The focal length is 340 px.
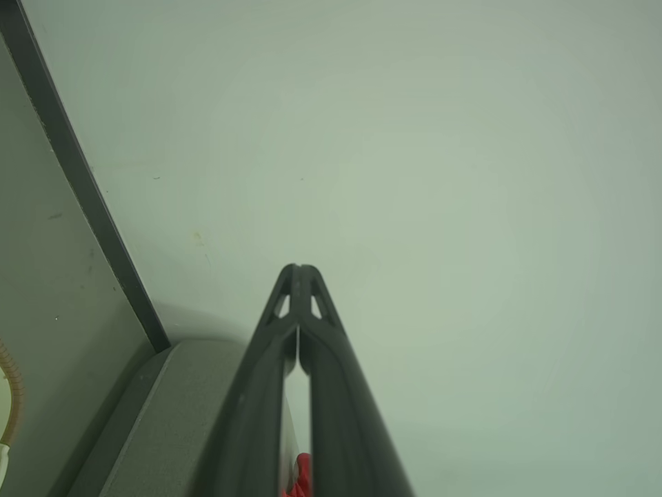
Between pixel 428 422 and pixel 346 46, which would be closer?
pixel 346 46

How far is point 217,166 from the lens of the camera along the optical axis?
1.739 ft

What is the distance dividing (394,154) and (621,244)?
1.363ft

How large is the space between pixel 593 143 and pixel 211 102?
1.823ft

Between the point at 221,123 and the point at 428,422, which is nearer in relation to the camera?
the point at 221,123

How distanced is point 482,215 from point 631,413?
2.340ft

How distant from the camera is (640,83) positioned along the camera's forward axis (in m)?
0.452

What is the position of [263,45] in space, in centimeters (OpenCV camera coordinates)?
(-8.9, -27.3, 43.2)

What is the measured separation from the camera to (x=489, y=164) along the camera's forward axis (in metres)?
0.525

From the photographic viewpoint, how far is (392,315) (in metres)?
0.709

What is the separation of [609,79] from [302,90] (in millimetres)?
406

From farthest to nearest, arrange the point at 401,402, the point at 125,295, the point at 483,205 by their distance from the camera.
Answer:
the point at 401,402 > the point at 125,295 > the point at 483,205

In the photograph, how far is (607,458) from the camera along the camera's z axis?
3.203 feet

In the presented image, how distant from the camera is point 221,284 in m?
0.672

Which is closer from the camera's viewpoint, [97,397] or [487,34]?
[487,34]

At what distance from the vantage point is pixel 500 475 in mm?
1072

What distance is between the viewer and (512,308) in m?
0.682

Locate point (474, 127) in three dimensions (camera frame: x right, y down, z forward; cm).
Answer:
(20.6, -17.4, 49.4)

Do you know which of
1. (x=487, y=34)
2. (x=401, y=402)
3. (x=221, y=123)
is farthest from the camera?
(x=401, y=402)

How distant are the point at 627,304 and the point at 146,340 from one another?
0.998 meters

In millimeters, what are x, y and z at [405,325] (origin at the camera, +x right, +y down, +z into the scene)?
(155, 161, 723)

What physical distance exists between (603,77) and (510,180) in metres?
0.168

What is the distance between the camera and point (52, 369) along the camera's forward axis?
0.497 m
